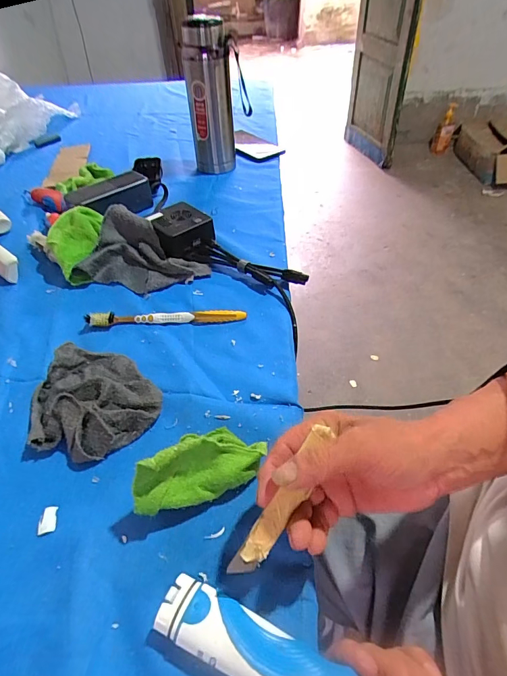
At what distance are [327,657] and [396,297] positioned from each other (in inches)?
51.99

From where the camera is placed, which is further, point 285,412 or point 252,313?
point 252,313

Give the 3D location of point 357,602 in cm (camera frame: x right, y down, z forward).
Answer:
(10.2, 25.8, 37.2)

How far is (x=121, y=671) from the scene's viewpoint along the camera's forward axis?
23.7 cm

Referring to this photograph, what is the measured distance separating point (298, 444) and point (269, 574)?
9.4 centimetres

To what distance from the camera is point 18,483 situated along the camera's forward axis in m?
0.327

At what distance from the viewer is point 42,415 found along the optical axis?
14.36 inches

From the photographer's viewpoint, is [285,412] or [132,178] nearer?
[285,412]

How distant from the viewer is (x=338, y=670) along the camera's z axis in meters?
0.226

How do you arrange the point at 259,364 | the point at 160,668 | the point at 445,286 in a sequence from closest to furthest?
the point at 160,668, the point at 259,364, the point at 445,286

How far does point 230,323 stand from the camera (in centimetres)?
45.5

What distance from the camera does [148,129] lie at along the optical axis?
0.953 metres

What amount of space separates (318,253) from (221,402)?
4.344 ft

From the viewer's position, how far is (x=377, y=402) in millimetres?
1140

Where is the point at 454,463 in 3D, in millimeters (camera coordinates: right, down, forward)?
(138, 87, 264)

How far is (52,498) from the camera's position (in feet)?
1.037

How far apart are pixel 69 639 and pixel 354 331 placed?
117.2 centimetres

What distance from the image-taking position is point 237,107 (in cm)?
94.8

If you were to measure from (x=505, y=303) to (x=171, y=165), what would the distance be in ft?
4.017

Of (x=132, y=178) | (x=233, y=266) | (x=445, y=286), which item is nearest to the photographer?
(x=233, y=266)

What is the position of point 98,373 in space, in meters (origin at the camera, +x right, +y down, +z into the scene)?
(-0.162, 0.037, 0.403)

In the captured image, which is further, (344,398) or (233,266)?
(344,398)

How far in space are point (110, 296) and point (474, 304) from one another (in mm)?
1300
